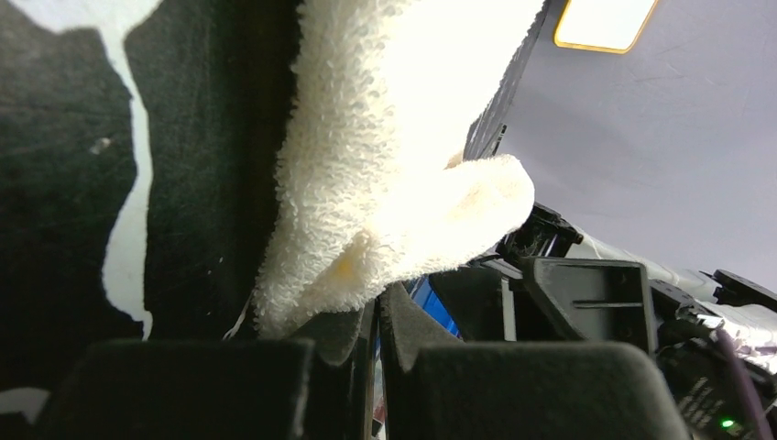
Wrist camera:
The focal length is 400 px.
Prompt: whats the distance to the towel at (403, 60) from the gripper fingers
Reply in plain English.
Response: From the end effector fingertips to the towel at (403, 60) it is 3.7 in.

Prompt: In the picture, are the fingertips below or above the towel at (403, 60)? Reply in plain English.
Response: The fingertips appear below the towel at (403, 60) in the picture.

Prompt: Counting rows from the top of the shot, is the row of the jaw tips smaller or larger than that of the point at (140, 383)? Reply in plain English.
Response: The row number is smaller for the jaw tips.

